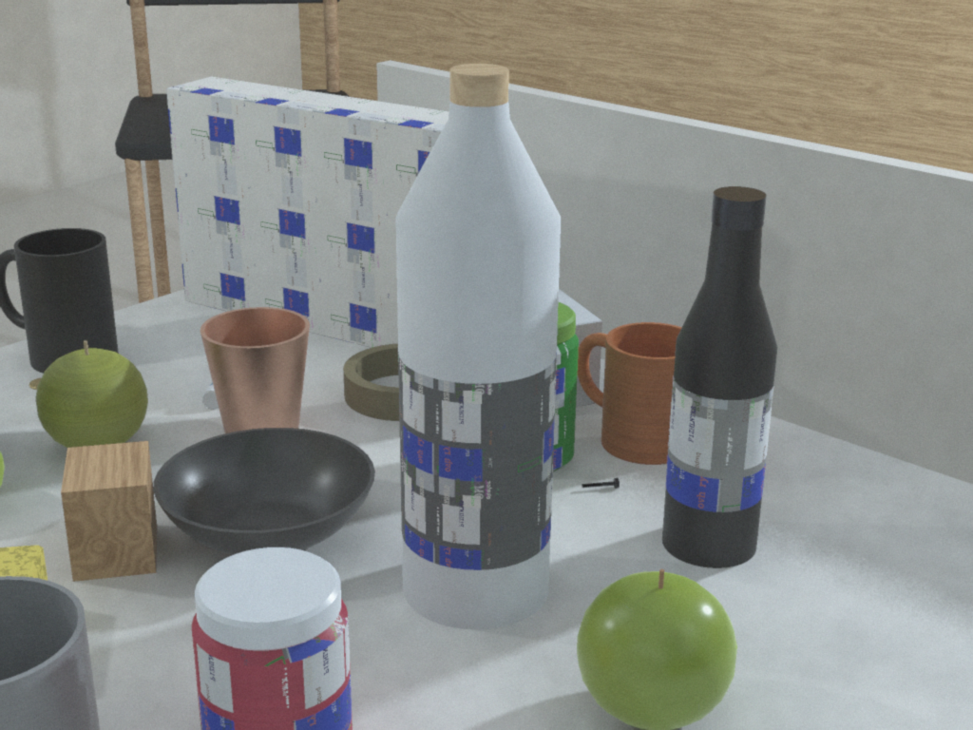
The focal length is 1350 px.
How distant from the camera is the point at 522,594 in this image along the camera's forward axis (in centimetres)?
77.4

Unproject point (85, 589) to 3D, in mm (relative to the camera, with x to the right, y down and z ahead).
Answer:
(-240, 134, 806)

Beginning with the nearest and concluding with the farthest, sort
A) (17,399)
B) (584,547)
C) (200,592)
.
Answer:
(200,592) < (584,547) < (17,399)

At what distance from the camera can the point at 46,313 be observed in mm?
1067

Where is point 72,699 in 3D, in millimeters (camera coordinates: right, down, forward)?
(-191, 154, 621)

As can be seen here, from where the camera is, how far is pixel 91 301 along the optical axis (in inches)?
42.35

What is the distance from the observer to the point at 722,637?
0.67 metres

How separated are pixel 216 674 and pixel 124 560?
232mm

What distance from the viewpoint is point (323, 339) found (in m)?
1.16

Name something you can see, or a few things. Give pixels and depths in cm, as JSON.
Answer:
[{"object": "bottle", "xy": [477, 366], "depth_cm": 70.6}, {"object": "block", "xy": [109, 510], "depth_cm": 80.1}]

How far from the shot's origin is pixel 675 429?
2.686 ft

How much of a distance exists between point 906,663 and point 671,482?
0.569 ft

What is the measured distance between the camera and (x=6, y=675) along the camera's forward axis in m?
0.69

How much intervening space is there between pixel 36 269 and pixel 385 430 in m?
0.31

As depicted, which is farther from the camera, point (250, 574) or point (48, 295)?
point (48, 295)

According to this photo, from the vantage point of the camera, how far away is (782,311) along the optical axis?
1.16 m

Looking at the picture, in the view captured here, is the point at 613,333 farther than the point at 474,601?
Yes

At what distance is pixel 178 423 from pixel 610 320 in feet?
1.49
